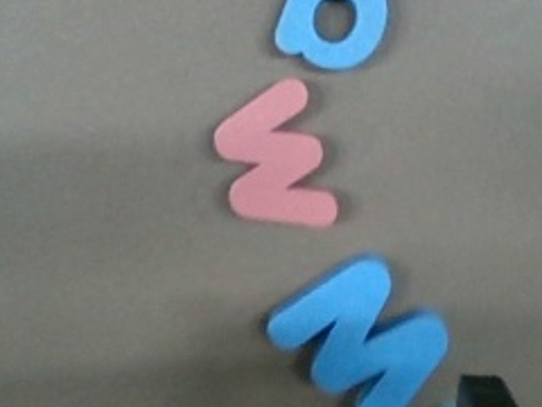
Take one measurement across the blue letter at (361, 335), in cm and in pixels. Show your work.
Actual size ≈ 3.5 cm
Edges: (312, 285), (417, 391)
Apparent size = √((417 − 312)² + (391 − 285)²) = 149 px
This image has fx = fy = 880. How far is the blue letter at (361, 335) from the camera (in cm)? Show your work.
Distance from the camera = focal length × actual size ÷ apparent size = 880 × 3.5 ÷ 149 = 20.7 cm
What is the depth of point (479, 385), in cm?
14.2
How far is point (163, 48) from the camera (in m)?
0.213
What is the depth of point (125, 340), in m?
0.218
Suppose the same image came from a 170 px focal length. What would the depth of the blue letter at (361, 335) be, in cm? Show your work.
Distance from the camera = focal length × actual size ÷ apparent size = 170 × 3.5 ÷ 149 = 4.0 cm
